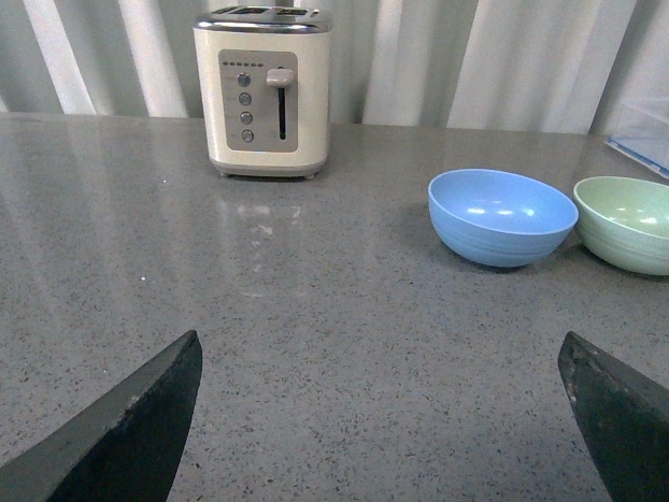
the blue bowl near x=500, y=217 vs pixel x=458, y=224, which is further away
The blue bowl near x=500, y=217 is deeper.

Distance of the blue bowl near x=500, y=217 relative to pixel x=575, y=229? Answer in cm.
Close to 7.0 cm.

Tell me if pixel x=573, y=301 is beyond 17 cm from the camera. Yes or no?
yes

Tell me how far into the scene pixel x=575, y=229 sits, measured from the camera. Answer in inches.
Roughly 16.2 in.

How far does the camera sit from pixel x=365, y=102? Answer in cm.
That's 76.0 cm.

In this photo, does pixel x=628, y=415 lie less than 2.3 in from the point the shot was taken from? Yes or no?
no

